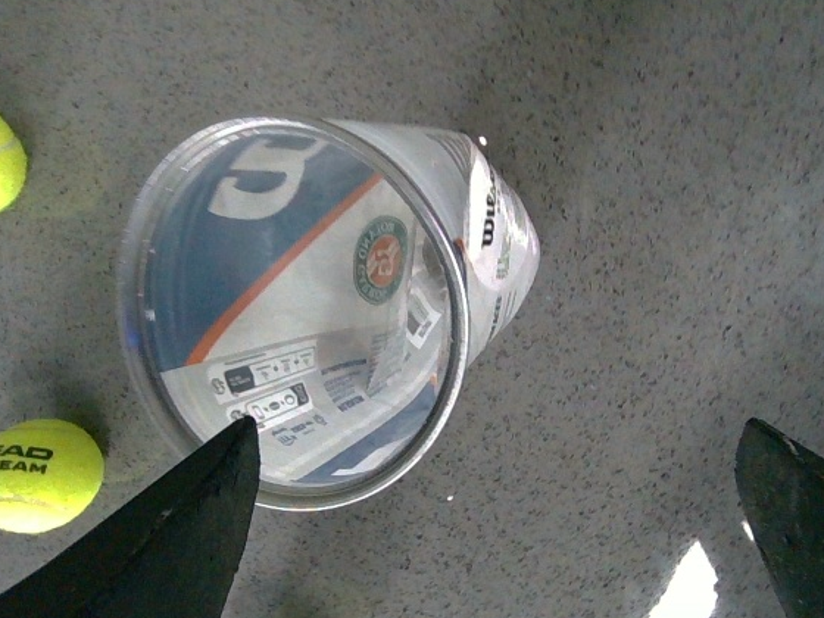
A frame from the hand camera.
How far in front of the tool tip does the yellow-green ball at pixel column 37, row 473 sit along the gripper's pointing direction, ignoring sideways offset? 6 in
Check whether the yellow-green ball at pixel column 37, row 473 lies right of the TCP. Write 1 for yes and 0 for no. 0
